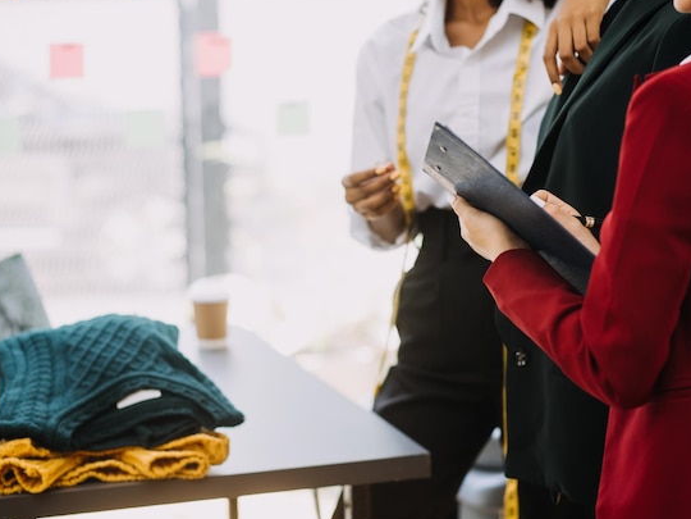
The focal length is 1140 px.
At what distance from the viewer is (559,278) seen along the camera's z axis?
114 cm

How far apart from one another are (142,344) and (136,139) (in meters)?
1.82

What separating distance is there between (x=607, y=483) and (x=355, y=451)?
59 cm

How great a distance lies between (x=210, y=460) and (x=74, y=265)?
2104mm

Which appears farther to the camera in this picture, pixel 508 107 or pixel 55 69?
pixel 55 69

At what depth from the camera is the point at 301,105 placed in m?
3.48

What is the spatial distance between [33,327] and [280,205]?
159 cm

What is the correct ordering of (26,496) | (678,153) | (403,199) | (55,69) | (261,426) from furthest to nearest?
(55,69) > (403,199) > (261,426) > (26,496) > (678,153)

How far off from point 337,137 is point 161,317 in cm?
80

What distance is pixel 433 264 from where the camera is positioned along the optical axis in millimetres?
2045

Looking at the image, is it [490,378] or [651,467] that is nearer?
[651,467]

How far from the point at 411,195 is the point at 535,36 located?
1.18ft

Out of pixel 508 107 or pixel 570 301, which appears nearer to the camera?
pixel 570 301

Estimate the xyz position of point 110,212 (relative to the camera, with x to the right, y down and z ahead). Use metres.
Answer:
(-0.73, -0.15, 3.53)

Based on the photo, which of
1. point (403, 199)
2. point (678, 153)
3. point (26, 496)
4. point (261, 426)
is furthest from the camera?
point (403, 199)

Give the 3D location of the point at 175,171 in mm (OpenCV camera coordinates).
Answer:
(-529, -275, 3548)

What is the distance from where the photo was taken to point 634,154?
39.7 inches

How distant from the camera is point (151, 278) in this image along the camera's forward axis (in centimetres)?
360

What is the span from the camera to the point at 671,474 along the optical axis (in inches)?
41.5

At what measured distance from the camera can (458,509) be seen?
3.08m

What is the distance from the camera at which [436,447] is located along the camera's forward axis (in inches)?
80.0

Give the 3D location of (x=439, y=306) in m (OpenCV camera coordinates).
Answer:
(0.17, 0.08, 2.04)

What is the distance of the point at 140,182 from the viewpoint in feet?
11.6
